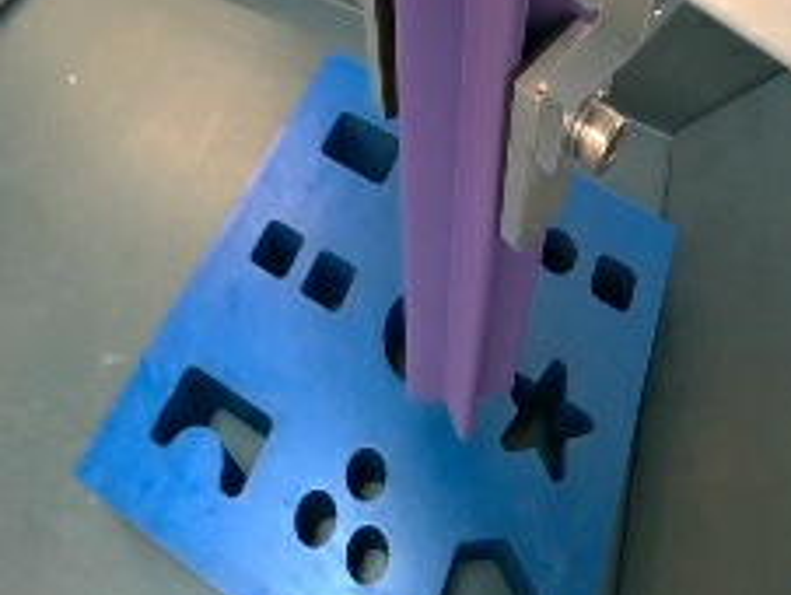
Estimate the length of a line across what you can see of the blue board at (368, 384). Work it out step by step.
Actual size ~ 22.9 cm
Edges: (184, 290), (617, 512)
Size in pixels = sqrt((617 - 184)**2 + (512 - 290)**2) = 487 px
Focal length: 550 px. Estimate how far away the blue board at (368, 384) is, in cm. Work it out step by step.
Depth = focal length * actual size / size in pixels = 550 * 22.9 / 487 = 25.9 cm
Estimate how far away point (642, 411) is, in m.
0.32
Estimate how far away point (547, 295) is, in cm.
29.1
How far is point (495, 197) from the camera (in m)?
0.14
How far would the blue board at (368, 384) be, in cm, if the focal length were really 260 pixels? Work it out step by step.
Depth = focal length * actual size / size in pixels = 260 * 22.9 / 487 = 12.2 cm
